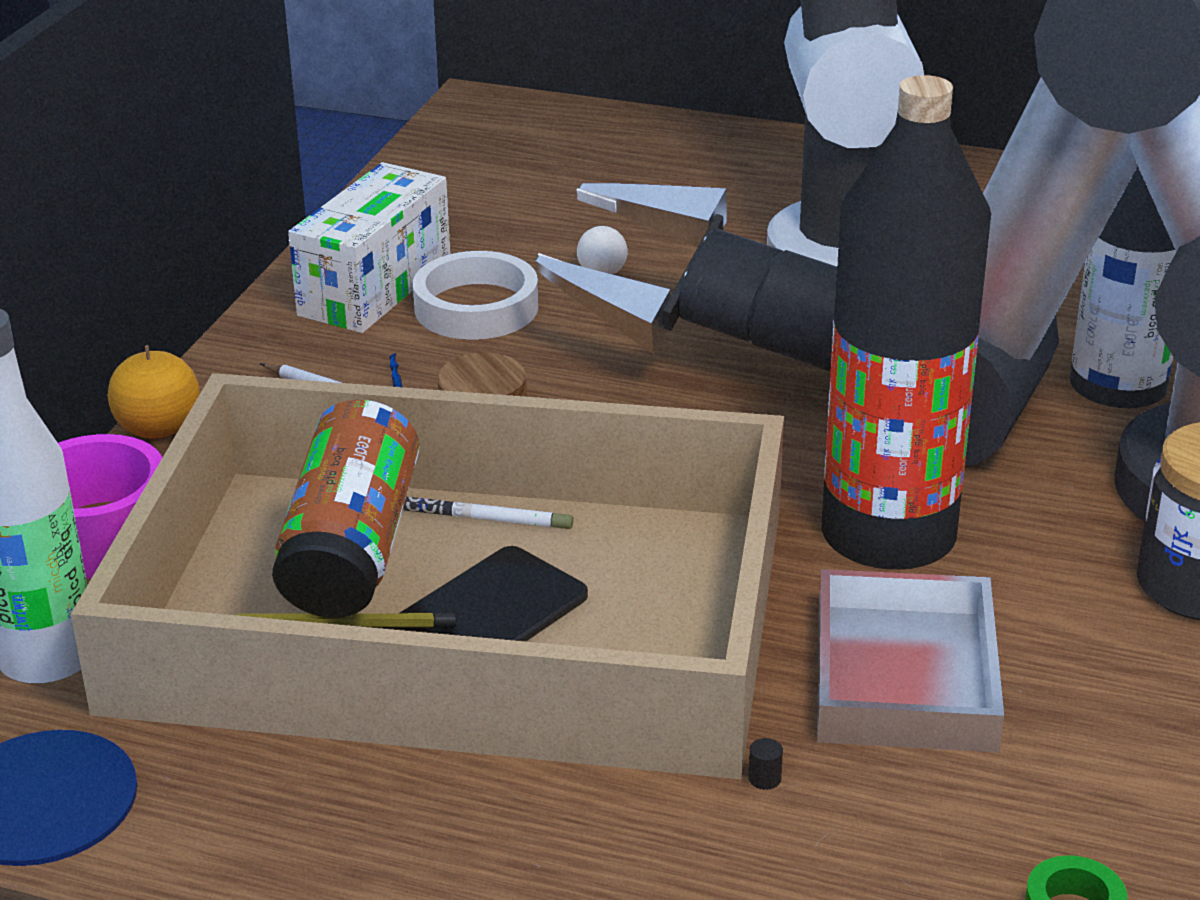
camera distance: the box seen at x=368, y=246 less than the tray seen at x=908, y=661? No
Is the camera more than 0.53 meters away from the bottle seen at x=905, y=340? Yes
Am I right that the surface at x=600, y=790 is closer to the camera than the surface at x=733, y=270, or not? Yes
